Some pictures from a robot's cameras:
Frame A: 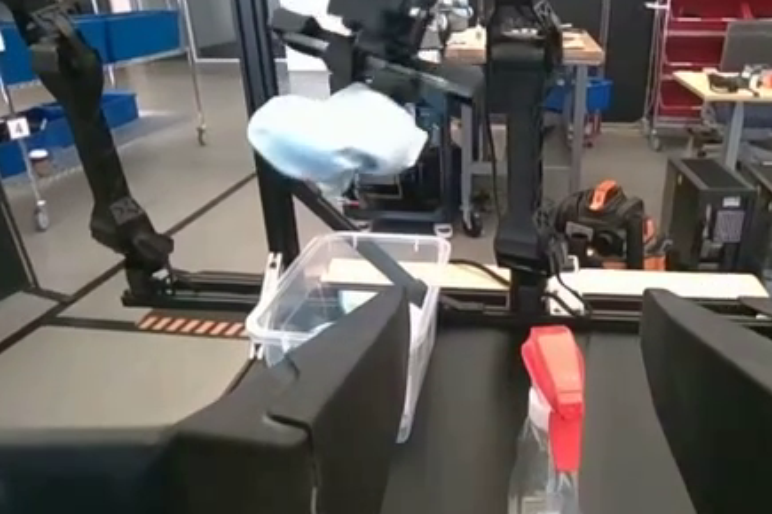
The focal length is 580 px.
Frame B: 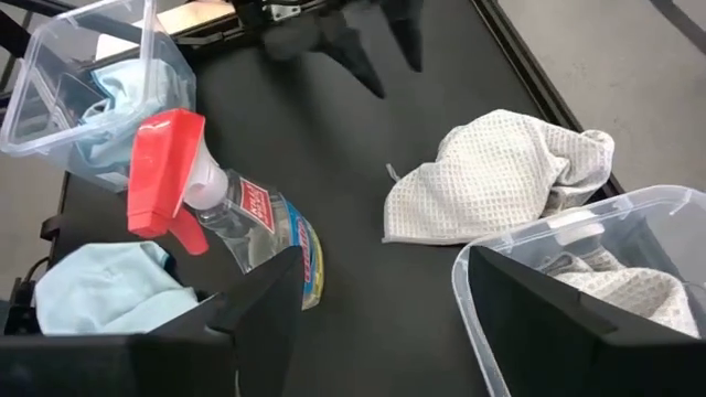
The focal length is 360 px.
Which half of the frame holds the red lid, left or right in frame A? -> right
